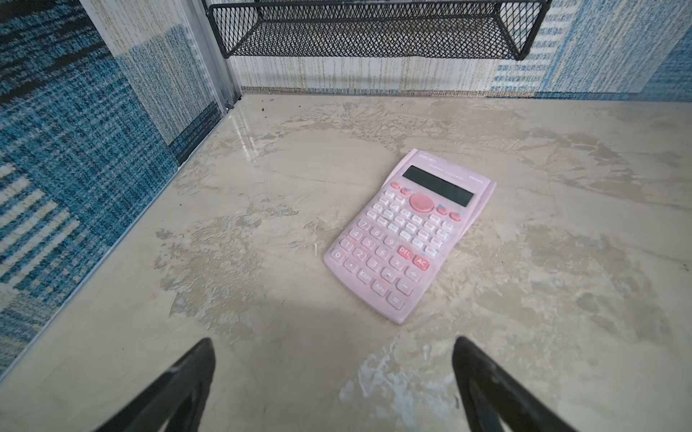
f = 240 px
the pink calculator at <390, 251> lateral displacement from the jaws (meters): 0.043 right
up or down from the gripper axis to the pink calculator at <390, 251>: down
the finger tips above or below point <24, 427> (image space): above
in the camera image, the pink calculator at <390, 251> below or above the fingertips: above
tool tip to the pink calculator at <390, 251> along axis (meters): 0.090
